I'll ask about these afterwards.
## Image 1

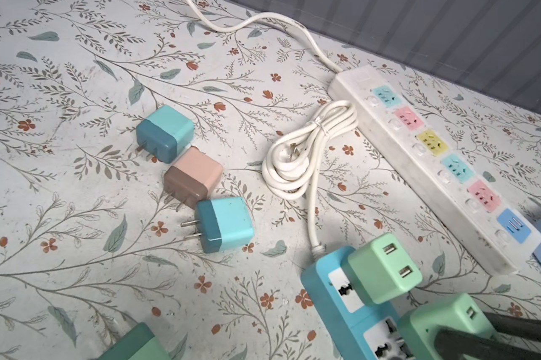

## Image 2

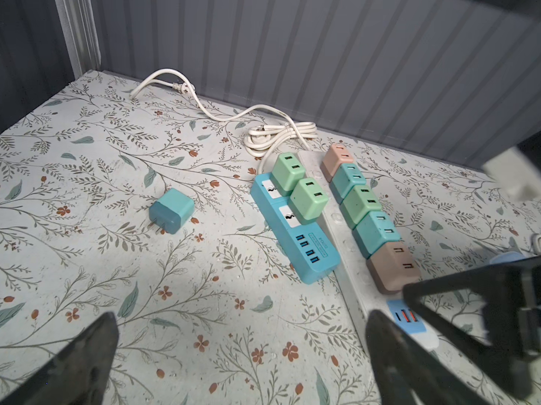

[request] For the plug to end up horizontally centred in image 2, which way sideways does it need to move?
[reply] right
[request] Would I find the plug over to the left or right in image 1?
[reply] right
